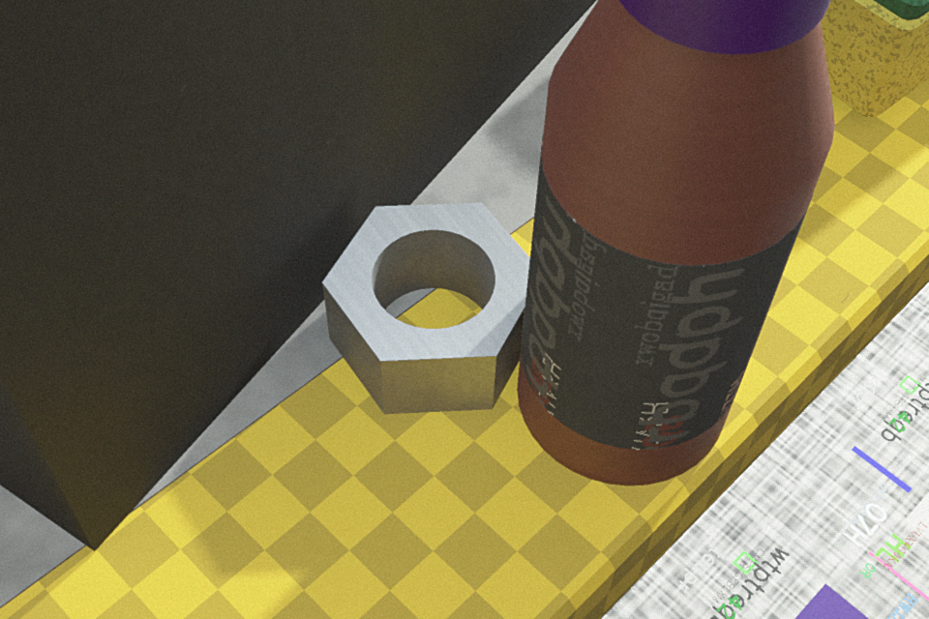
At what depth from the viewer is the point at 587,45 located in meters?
0.176

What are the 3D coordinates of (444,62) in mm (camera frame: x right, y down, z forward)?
(-4, -53, 263)

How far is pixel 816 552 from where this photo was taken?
1.121m

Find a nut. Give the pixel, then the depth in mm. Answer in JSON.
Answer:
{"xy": [427, 261], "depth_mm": 262}

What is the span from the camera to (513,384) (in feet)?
0.843

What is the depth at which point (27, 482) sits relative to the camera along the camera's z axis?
8.80 inches

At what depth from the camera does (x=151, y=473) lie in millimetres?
237

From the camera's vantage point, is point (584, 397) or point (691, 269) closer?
point (691, 269)

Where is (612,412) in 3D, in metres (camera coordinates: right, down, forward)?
(0.027, 0.019, 0.222)

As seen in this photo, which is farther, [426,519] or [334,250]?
[334,250]

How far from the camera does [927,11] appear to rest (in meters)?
0.276

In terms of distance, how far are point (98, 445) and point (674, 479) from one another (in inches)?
4.35

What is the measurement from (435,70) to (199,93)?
3.15 inches

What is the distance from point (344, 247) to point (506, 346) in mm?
46

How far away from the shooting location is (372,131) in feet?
0.817

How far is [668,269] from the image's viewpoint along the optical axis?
0.186 m

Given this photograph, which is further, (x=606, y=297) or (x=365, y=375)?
(x=365, y=375)

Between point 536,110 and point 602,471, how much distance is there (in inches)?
4.01
